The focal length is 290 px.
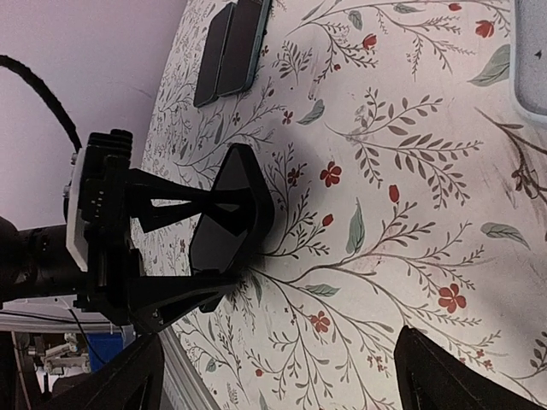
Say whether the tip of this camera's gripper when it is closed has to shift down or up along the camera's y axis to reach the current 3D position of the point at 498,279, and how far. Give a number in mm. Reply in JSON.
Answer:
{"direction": "up", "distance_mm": 19}

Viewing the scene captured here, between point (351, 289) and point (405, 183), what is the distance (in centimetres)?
6.8

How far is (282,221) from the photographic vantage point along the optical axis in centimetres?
21.6

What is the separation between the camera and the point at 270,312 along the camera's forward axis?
0.712 ft

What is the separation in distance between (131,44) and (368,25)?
0.642m

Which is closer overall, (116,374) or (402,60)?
(116,374)

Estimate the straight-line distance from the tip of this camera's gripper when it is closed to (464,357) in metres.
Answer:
0.090

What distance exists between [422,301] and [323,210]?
0.085 m

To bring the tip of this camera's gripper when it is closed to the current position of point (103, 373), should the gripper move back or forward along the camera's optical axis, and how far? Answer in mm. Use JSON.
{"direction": "back", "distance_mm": 29}

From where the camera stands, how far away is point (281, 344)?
204 mm

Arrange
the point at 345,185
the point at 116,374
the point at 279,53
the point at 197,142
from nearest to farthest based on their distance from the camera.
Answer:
the point at 116,374 < the point at 345,185 < the point at 279,53 < the point at 197,142

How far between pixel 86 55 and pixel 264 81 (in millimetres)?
560

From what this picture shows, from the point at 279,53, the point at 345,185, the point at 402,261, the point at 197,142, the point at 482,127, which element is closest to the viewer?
the point at 482,127

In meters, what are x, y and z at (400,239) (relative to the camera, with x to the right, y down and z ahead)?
(0.065, 0.018, 0.141)

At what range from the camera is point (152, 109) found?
0.665m

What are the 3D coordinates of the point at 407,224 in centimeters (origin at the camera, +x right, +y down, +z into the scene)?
(6.8, 1.0, 13.9)

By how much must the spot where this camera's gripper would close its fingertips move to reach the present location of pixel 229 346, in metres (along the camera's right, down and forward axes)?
(-0.046, 0.087, 0.168)

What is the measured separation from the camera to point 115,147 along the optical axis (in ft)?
0.427

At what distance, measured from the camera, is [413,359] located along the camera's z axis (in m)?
0.079

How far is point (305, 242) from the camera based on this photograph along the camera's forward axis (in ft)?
0.644

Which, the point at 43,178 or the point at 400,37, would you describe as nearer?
the point at 400,37

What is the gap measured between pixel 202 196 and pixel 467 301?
0.206m

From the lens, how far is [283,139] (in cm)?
22.5

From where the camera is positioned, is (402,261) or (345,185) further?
(345,185)

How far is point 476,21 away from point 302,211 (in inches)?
6.42

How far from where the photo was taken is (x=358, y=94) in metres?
0.170

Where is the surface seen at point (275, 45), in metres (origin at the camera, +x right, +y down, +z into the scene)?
(0.001, -0.149, 0.247)
